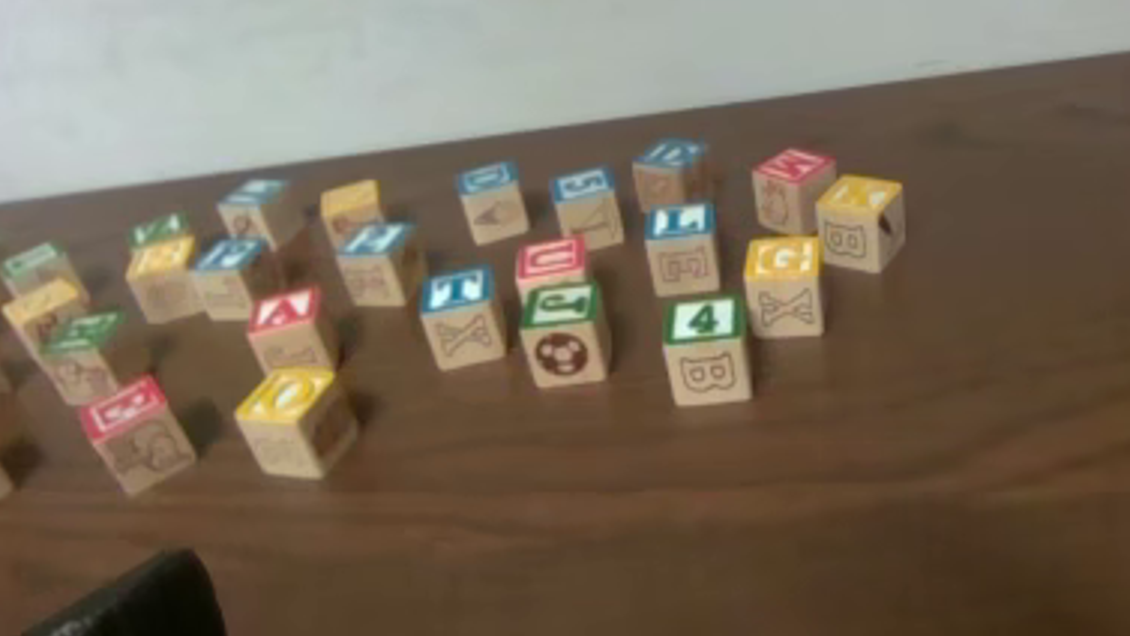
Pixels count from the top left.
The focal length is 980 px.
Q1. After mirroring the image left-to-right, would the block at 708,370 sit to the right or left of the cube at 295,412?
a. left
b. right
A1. a

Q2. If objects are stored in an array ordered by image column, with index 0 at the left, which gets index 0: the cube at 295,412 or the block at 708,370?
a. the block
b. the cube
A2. b

